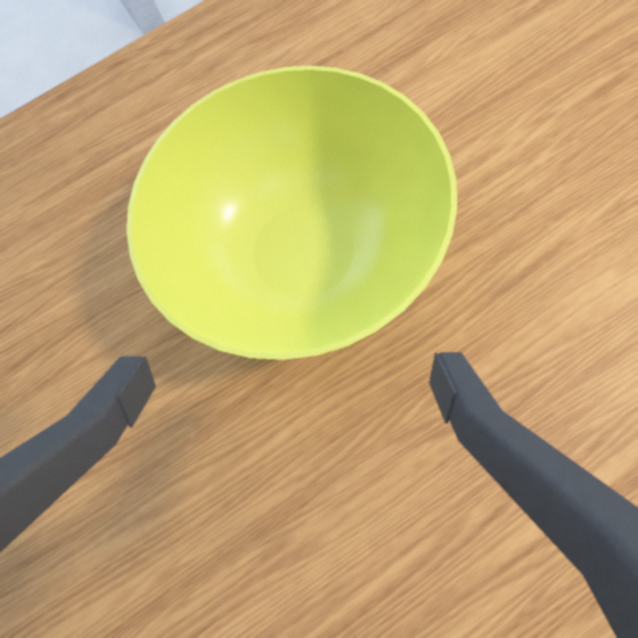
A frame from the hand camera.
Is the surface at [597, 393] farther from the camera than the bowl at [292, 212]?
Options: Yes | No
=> No
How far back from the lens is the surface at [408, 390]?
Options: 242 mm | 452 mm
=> 242 mm
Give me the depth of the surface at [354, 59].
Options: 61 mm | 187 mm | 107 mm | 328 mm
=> 328 mm
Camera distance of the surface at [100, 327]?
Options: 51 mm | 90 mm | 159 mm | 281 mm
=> 281 mm
